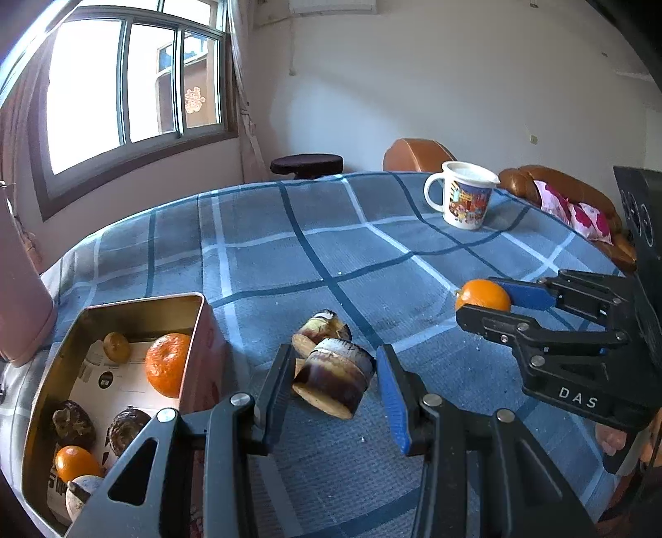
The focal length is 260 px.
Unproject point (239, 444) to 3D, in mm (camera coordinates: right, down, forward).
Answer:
(-27, 45, 59)

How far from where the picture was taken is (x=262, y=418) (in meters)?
0.07

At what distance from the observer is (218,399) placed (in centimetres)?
14.5

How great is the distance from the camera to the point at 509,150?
1.85 meters

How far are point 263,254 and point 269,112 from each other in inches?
97.34

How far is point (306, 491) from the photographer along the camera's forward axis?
103 mm

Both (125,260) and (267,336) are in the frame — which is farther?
(125,260)

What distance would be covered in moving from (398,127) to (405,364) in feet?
7.99

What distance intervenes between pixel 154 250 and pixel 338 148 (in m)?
2.33

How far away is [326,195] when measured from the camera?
0.38 m

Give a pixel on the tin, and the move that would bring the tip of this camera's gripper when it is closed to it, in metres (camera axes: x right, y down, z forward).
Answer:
(124, 315), offset (-0.180, -0.009, 0.034)

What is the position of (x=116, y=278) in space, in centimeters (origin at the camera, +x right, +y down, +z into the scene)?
(-29.1, -0.9, 24.9)

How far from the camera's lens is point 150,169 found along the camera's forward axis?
104.3cm

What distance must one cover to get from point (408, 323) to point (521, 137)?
112.13 inches

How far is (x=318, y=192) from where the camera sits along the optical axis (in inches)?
14.77

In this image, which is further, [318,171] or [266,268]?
[318,171]

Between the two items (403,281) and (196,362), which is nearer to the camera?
(196,362)

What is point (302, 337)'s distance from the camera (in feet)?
0.54
